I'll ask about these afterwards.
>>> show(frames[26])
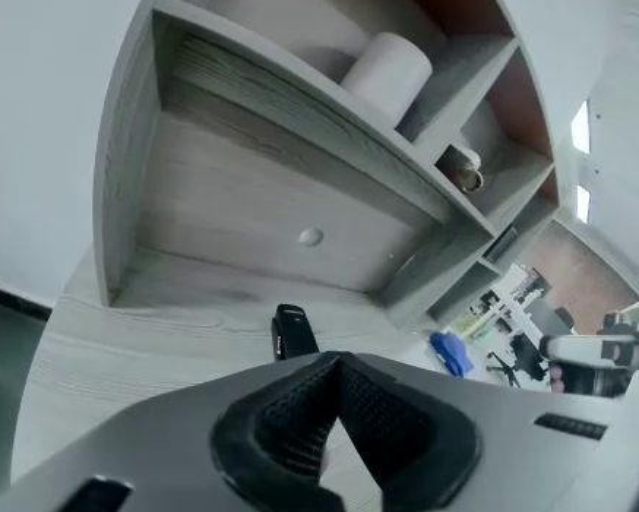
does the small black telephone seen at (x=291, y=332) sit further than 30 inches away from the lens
no

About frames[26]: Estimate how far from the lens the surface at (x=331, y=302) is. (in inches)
about 20.0 inches

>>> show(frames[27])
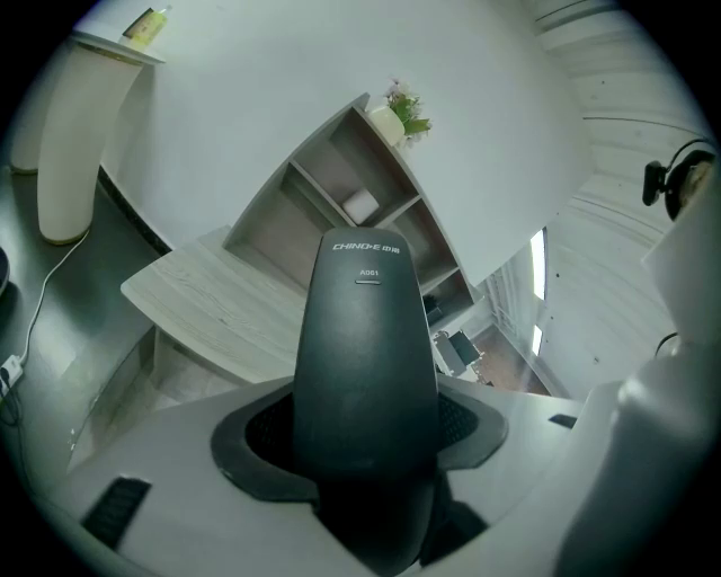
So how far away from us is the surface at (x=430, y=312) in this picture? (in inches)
about 29.7 inches

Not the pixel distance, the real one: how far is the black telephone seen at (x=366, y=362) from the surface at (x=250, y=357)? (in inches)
about 15.0 inches

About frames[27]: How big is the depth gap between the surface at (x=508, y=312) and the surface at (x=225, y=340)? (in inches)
about 127.2 inches

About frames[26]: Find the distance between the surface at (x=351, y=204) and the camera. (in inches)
about 16.0 inches

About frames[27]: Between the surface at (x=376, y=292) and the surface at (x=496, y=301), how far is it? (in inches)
about 201.3 inches

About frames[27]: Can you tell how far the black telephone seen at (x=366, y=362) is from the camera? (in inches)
about 2.6 inches

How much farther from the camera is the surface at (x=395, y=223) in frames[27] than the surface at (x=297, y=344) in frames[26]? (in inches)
12.4 inches

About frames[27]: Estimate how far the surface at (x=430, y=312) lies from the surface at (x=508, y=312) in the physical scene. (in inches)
about 176.0 inches

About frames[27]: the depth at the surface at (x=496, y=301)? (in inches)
about 147.9 inches

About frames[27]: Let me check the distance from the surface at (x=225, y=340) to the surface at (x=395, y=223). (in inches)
about 25.0 inches

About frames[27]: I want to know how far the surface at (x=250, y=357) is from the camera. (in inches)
about 12.9 inches

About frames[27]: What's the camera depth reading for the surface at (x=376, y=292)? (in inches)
about 3.2 inches

